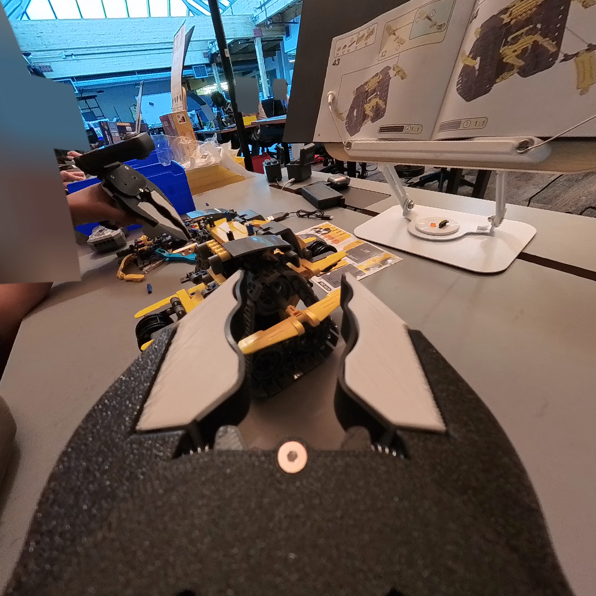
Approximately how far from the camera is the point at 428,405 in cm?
6.6

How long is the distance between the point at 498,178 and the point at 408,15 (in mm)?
200

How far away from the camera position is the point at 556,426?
6.76 inches

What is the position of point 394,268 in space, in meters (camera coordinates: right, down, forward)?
(0.133, -0.041, 0.345)

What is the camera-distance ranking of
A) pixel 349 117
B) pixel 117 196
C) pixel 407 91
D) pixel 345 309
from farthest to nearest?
pixel 117 196
pixel 349 117
pixel 407 91
pixel 345 309

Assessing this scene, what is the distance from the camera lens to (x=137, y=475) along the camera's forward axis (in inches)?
2.06

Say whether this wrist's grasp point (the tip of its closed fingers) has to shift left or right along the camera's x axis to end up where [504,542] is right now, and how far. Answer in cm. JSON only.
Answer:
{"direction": "right", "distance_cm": 3.6}

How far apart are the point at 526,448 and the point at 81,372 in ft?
1.323

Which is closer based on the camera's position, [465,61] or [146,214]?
[465,61]

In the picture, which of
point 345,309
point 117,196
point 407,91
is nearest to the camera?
point 345,309

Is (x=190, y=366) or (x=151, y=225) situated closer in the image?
(x=190, y=366)

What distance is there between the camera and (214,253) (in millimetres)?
208

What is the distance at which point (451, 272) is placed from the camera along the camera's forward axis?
0.320m

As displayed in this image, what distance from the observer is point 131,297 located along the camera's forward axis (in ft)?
1.243

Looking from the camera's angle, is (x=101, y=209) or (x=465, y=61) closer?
(x=465, y=61)

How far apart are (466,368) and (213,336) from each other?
0.722ft

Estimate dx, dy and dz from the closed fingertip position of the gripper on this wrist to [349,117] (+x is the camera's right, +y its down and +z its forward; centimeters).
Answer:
(7.1, -23.1, 18.7)

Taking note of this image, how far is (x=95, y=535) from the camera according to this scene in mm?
42

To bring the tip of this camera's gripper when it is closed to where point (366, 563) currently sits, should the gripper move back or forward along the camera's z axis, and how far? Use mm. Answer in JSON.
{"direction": "back", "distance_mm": 114}

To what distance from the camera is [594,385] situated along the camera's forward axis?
0.189 m

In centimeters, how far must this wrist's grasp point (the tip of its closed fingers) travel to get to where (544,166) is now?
24.8

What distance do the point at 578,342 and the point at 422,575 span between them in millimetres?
289

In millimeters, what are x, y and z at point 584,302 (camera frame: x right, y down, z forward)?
(289, 4, 252)

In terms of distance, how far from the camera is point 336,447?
0.181 meters

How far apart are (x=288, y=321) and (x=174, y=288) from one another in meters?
0.286

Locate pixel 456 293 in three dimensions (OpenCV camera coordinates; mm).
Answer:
(182, -5, 288)

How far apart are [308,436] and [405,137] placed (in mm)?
322
